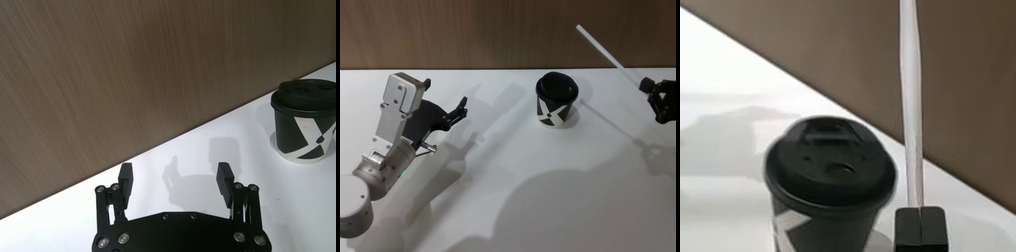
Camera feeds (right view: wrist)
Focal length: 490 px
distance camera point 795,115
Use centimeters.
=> 54.3 centimeters
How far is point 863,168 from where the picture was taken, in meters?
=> 0.311 meters
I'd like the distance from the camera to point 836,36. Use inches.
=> 21.6 inches
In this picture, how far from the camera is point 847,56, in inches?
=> 21.5 inches
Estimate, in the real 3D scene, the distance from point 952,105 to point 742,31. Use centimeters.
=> 32.9 centimeters
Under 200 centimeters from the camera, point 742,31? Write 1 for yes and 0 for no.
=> 1
